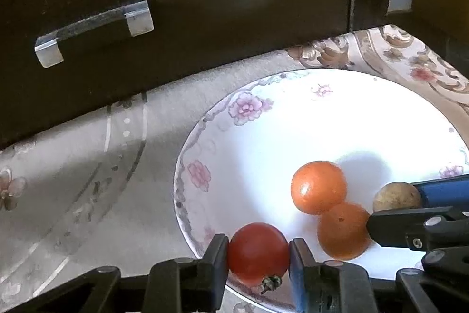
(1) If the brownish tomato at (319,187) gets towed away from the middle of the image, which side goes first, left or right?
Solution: Right
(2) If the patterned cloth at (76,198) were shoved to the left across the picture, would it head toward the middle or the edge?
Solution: The edge
